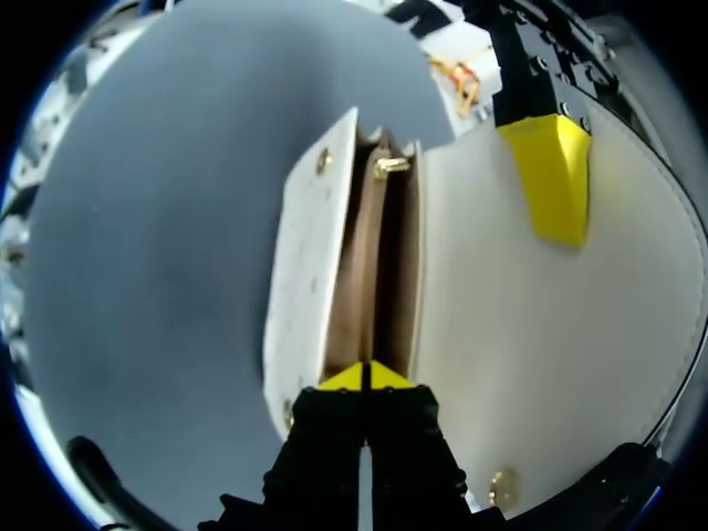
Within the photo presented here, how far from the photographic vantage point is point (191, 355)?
5.90 inches

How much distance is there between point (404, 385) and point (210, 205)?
0.678 feet

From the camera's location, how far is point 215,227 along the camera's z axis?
0.173 metres

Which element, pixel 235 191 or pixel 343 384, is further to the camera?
pixel 235 191

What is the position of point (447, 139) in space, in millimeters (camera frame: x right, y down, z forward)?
(173, -288, 417)

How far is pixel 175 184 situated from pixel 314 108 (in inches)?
7.59

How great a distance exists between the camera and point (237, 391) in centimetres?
16.8

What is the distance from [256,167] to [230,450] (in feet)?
0.914

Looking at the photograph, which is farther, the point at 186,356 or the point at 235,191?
the point at 235,191

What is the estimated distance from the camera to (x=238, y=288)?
18.2 cm

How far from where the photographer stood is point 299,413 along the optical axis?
0.065 meters

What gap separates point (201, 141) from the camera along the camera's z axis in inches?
6.45

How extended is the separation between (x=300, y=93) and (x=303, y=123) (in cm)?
5.8

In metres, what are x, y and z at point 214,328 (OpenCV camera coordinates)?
(-0.128, 0.044, 0.165)

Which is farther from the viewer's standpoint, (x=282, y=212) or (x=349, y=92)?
(x=349, y=92)

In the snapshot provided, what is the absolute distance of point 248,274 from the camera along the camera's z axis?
188 millimetres

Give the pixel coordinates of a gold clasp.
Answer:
(387,166)

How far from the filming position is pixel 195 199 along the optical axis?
16.3 cm
